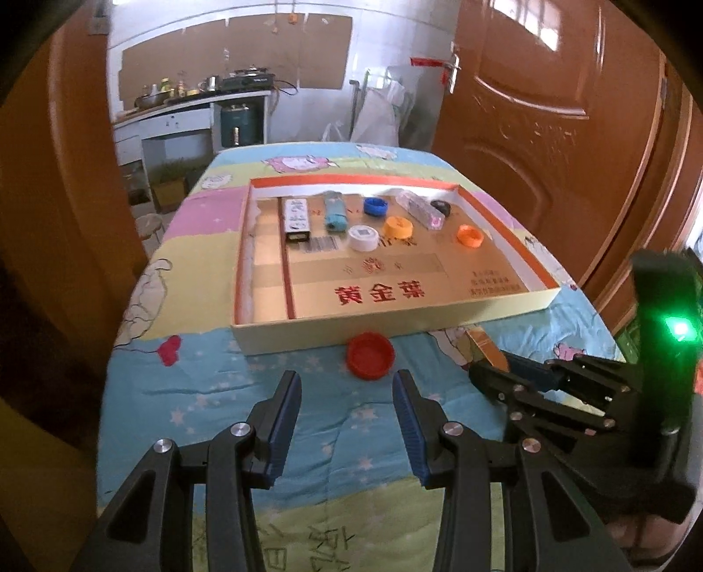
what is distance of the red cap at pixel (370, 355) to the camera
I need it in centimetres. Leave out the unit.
17.4
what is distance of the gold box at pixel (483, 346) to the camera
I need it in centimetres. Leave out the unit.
17.5
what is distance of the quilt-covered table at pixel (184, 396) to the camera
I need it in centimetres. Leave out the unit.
14.1
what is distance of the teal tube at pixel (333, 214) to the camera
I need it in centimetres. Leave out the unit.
27.3
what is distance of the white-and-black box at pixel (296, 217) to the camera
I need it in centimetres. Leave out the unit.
26.3
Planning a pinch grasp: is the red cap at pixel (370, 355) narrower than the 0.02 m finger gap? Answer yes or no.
No
